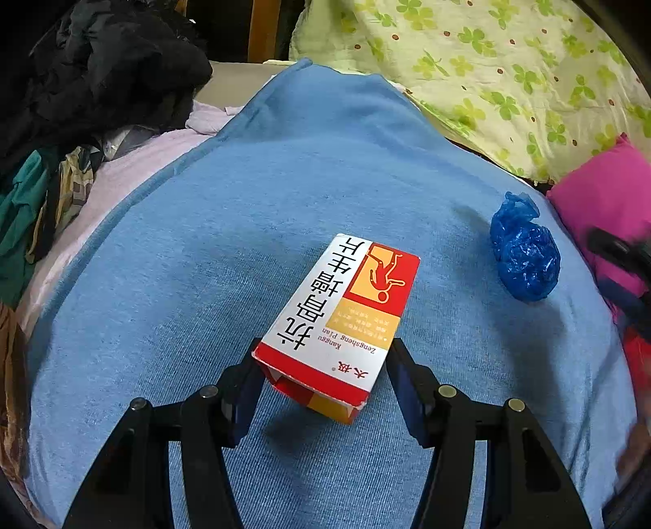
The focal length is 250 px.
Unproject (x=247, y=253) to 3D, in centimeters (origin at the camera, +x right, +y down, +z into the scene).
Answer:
(-5.5, -1.9, 17.3)

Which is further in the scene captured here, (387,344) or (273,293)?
(273,293)

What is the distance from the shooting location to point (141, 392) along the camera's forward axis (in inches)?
4.08

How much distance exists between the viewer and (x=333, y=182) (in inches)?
9.50

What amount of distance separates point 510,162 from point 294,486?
2.557 feet

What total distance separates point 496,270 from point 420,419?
0.202 metres

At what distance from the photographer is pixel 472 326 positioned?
0.167 metres

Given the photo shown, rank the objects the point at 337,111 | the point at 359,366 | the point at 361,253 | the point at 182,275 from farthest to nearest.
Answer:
the point at 337,111 → the point at 182,275 → the point at 361,253 → the point at 359,366

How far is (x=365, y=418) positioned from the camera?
121 mm

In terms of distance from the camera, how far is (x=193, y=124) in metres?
0.317

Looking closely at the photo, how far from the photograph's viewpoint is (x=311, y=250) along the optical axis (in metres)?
0.183

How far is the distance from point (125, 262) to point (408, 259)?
0.200 meters

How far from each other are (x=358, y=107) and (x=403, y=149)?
104 millimetres

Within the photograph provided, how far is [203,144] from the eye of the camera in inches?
10.26

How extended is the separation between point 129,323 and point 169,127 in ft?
1.212

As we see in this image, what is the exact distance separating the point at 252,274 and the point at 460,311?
15.7 centimetres

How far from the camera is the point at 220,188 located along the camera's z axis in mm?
214

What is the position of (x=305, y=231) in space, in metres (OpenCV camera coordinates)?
(-0.015, -0.038, 0.194)

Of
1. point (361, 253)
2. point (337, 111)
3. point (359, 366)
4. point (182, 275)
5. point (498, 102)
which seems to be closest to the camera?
point (359, 366)

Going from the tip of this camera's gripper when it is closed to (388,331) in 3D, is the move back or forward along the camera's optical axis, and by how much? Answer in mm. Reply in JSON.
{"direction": "back", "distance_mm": 37}

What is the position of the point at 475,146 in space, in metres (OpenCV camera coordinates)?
(0.362, -0.323, 0.460)

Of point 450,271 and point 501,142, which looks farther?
point 501,142

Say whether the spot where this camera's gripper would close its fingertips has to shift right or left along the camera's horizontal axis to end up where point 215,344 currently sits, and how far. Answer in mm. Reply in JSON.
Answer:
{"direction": "left", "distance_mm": 63}

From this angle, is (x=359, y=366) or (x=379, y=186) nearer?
(x=359, y=366)

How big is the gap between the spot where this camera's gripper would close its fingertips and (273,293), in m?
0.050

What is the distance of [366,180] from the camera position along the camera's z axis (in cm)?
25.4

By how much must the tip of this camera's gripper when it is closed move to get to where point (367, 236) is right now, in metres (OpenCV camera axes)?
(0.035, -0.070, 0.070)
